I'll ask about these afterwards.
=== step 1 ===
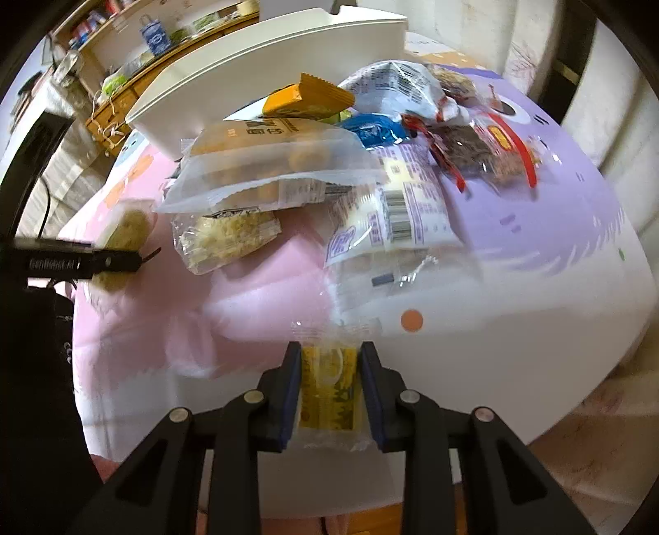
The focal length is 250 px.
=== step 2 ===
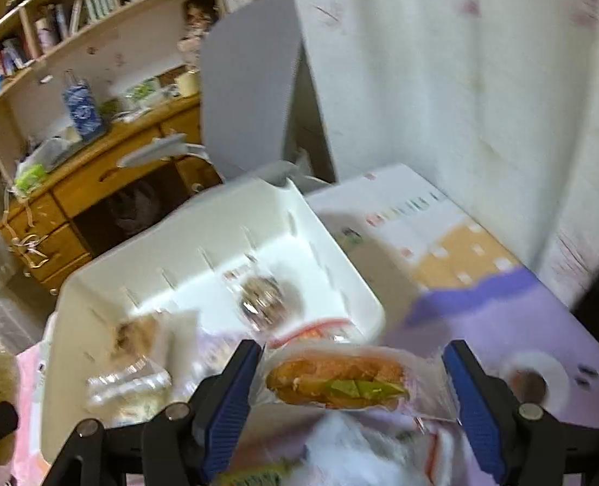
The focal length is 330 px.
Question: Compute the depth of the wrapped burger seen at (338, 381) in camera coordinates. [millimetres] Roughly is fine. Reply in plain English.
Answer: It's about 89 mm away.

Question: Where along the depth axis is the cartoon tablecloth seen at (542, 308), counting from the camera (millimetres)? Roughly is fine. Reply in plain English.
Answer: Depth: 242 mm.

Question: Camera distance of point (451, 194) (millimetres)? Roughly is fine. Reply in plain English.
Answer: That's 386 mm.

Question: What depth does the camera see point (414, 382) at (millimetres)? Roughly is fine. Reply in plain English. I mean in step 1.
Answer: 119 mm from the camera.

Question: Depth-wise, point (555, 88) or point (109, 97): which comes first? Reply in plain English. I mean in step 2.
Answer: Point (555, 88), it seems.

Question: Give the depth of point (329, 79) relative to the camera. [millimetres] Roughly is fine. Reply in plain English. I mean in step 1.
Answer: 191 mm from the camera.

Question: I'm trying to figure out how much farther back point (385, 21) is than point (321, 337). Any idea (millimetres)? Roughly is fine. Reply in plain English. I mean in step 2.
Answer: 71 mm behind.

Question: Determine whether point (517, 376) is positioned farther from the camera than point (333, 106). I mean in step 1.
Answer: no

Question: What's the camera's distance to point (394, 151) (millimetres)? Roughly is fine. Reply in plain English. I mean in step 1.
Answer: The camera is 129 mm from point (394, 151).

